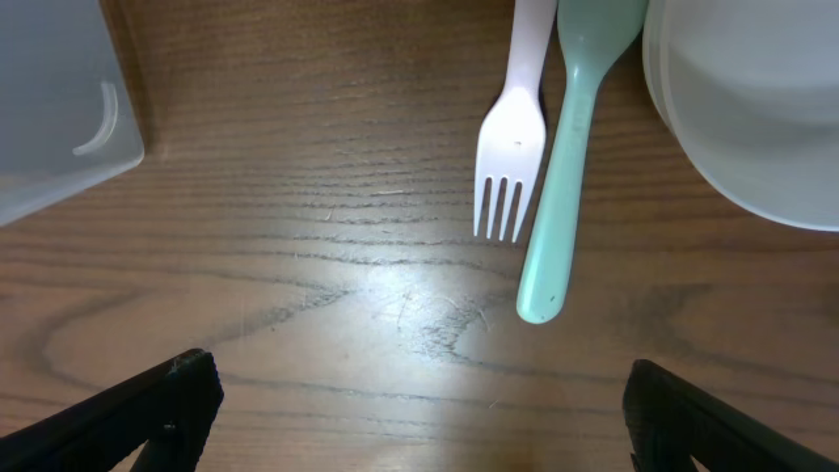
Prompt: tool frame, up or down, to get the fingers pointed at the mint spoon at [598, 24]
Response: To aim directly at the mint spoon at [598, 24], the end effector must shift, in its own frame, up.

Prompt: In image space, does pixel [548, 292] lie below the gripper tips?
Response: No.

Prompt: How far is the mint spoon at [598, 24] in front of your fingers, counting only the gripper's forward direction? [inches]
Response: Counting only the direction the gripper points, the mint spoon at [598, 24] is ahead of the jaw tips by 3.7in.

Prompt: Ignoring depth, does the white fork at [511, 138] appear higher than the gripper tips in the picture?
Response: Yes.

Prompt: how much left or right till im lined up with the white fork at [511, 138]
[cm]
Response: To line the gripper up with the white fork at [511, 138], it needs to move 3.6cm right.

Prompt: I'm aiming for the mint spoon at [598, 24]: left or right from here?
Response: Relative to the gripper, the mint spoon at [598, 24] is on the right.

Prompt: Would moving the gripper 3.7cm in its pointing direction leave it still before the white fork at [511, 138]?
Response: Yes.

